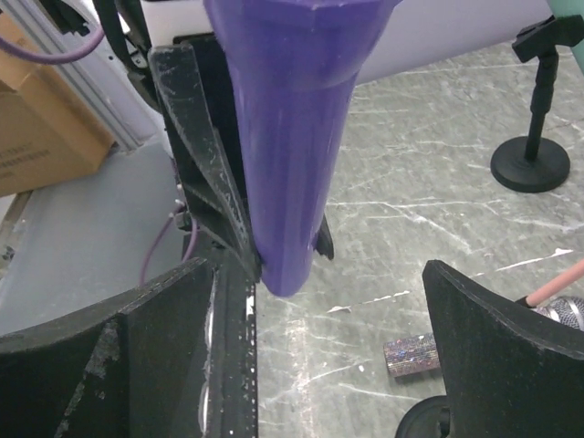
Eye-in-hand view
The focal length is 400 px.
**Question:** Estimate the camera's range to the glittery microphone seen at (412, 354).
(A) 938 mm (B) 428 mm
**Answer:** (B)

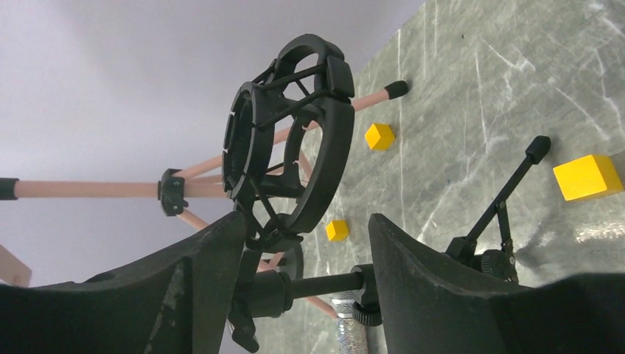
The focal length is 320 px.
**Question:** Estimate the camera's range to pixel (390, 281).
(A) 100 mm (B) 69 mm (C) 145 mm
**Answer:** (A)

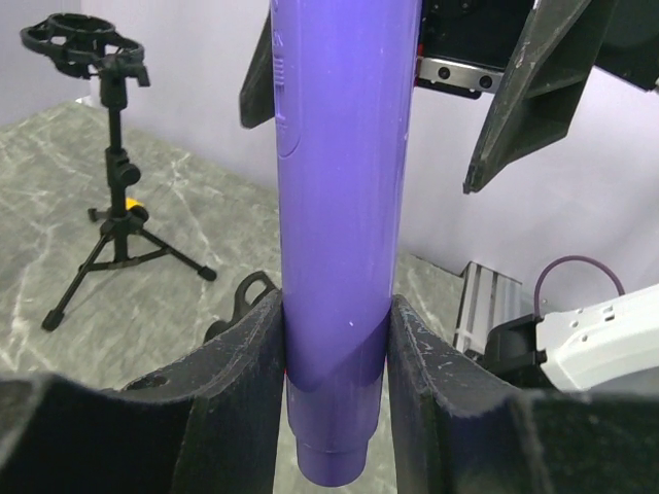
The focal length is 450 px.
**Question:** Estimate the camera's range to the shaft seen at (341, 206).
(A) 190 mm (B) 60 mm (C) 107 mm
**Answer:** (C)

